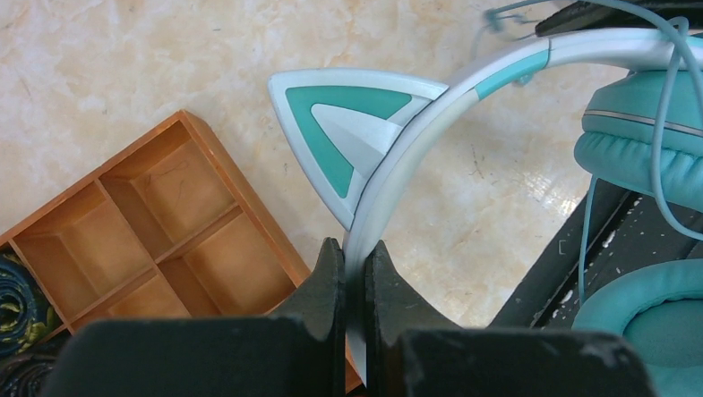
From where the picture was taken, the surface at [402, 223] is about 34.6 centimetres away.
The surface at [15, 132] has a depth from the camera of 36.3 centimetres.
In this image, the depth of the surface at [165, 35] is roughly 36.0 centimetres.
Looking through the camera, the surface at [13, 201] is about 36.1 centimetres away.
